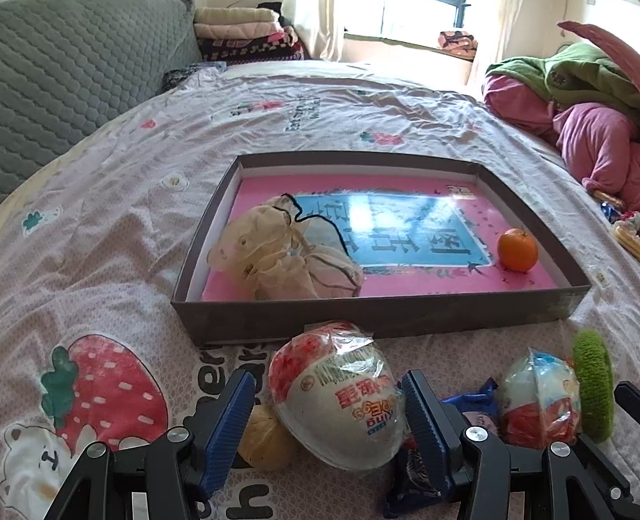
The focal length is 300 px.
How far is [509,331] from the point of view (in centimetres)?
17.7

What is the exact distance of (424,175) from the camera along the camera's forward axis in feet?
1.128

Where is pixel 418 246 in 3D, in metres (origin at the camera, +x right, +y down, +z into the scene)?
(0.081, -0.012, 0.238)

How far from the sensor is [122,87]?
73.5 cm

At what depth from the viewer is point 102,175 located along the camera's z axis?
1.142 feet

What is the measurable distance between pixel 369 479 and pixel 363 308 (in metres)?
0.089

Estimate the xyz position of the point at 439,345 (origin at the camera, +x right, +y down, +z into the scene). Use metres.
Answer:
(0.074, 0.052, 0.170)

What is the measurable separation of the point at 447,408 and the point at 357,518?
0.254ft

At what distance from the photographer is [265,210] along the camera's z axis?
182mm

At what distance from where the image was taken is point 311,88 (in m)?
0.687

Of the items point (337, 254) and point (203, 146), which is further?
point (203, 146)

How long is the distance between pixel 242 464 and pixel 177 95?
0.841m

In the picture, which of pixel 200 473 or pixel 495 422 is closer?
pixel 200 473

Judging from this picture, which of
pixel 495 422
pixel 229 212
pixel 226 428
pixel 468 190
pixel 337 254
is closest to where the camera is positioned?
pixel 226 428

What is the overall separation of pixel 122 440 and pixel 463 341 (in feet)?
0.699

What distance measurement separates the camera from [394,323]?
0.167 m

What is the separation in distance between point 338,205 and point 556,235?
0.878 ft

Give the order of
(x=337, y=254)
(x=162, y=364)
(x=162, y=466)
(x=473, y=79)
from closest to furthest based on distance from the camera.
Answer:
(x=162, y=466), (x=162, y=364), (x=337, y=254), (x=473, y=79)

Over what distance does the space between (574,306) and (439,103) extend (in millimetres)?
700

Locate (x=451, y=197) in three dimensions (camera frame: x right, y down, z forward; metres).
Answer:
(0.147, -0.074, 0.311)

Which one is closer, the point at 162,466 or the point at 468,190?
the point at 162,466

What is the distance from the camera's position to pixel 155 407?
13.0 centimetres

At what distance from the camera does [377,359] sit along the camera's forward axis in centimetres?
10.9
